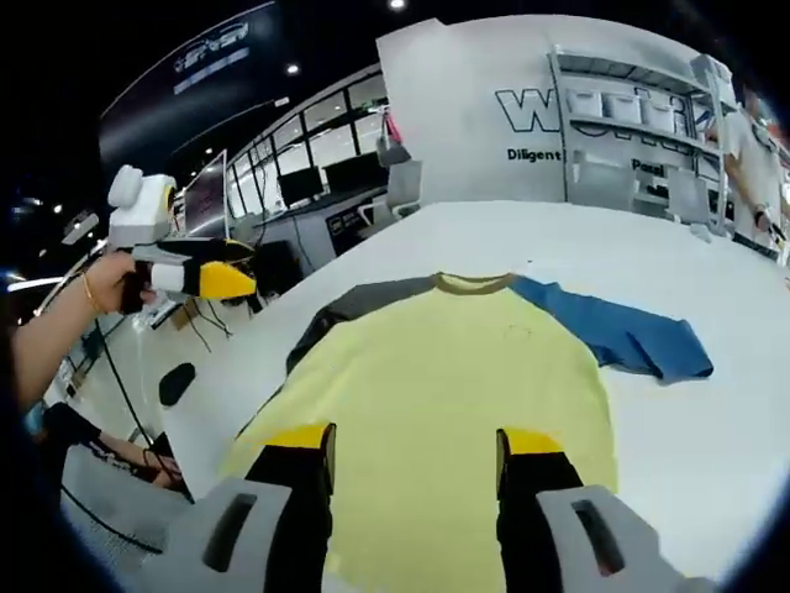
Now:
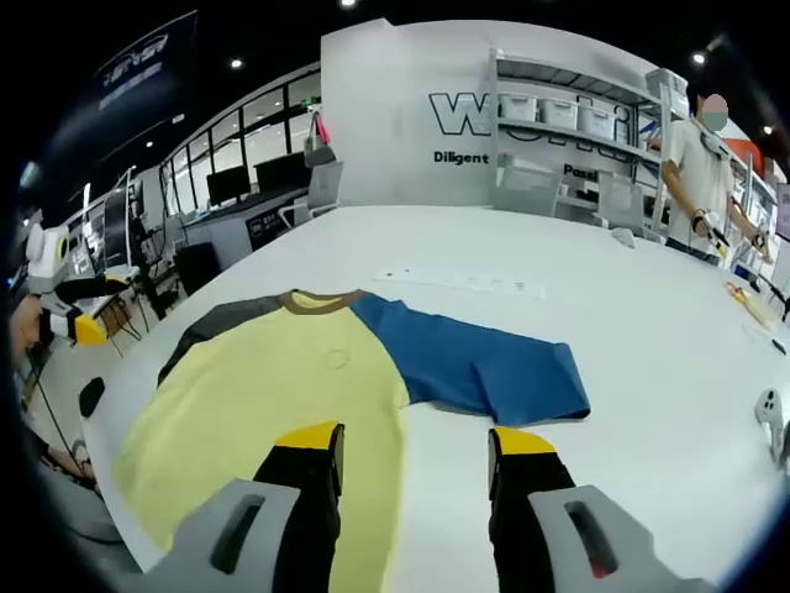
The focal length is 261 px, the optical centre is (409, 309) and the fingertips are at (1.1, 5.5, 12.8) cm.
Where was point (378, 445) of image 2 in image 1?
[584, 404]
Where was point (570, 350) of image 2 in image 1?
[690, 324]
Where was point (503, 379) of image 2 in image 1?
[655, 346]
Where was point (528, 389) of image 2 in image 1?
[672, 354]
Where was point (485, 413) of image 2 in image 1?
[652, 372]
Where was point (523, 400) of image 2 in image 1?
[672, 362]
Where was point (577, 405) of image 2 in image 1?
[704, 365]
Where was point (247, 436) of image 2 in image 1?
[427, 413]
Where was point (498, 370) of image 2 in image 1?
[649, 339]
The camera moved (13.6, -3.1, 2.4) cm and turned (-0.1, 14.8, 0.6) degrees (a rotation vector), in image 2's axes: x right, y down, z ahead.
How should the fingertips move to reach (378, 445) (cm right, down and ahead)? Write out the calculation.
In image 1: (584, 404)
Lens distortion: too large to triangulate
Depth: about 20.0 cm
Right of the camera: about -2.6 cm
Down from the camera: about 11.6 cm
From the fingertips = (right, down, depth) - fingertips = (-2.6, 11.6, 20.0) - (1.1, 5.5, 12.8) = (-3.7, 6.1, 7.2) cm
If I closed now, would that point be between the fingertips? no
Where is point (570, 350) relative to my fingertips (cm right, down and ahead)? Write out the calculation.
In image 1: (690, 324)
Lens distortion: large, but it mostly cancels out here
Corrected for the turn = (690, 324) rotated by (0.1, -14.8, -0.6) degrees = (574, 319)
Shift in y = 319 - 350 = -31 px
Pixels from centre = 319 - 309 = 10 px
Depth = (focal length * move down - pixels from centre * move ahead) / shift = (261 * (-3.1) - 10 * 2.4) / (-31) = (-809.1 - 24) / (-31) = -833.1 / (-31) = 26.9 cm
Right of the camera: about 19.5 cm
Down from the camera: about 4.9 cm
From the fingertips = (right, down, depth) - fingertips = (19.5, 4.9, 26.9) - (1.1, 5.5, 12.8) = (18.4, -0.6, 14.1) cm
If I closed now, would that point be between the fingertips? no
